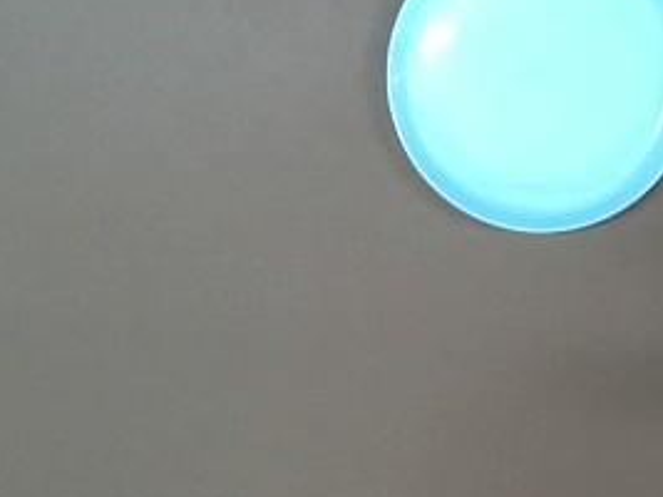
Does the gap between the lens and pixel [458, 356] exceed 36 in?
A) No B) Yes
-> A
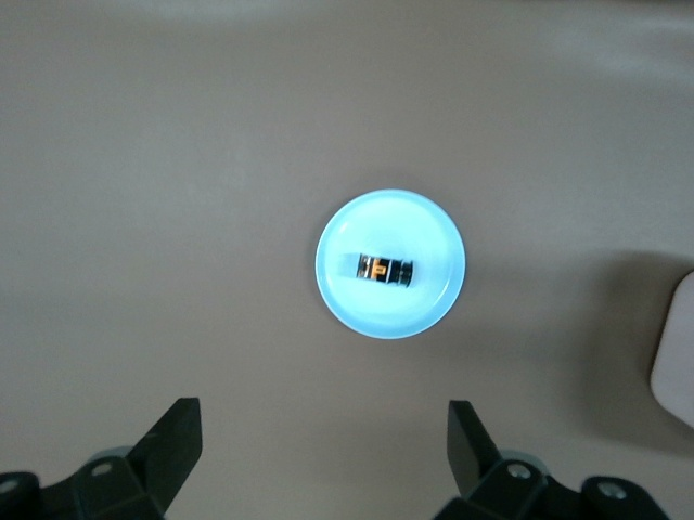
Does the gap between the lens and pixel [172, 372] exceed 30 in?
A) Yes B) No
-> B
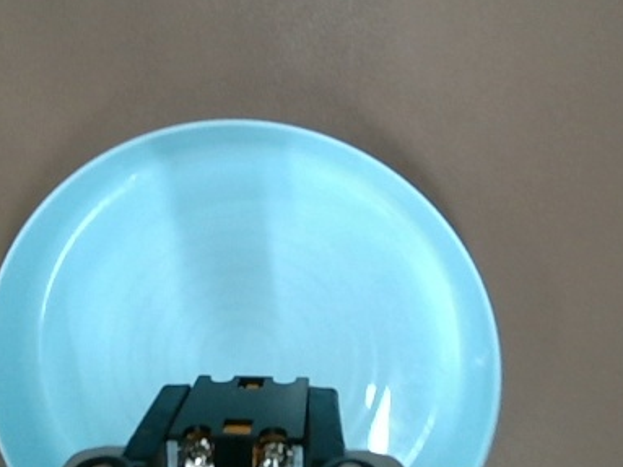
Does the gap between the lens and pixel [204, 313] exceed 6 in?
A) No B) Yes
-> B
